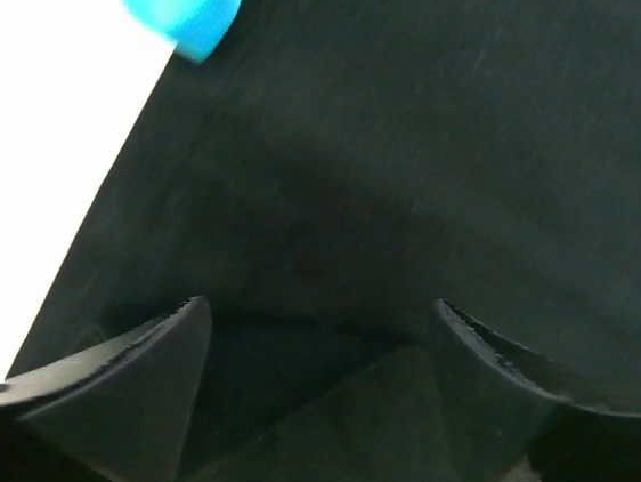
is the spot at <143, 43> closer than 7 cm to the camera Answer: no
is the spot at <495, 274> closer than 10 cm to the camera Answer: no
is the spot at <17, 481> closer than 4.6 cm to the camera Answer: no
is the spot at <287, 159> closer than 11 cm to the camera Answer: no
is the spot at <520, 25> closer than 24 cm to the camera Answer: yes
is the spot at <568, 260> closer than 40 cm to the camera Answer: yes
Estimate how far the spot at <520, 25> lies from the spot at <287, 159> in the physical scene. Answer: 11.3 cm
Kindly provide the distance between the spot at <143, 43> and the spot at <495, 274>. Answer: 16.9 cm
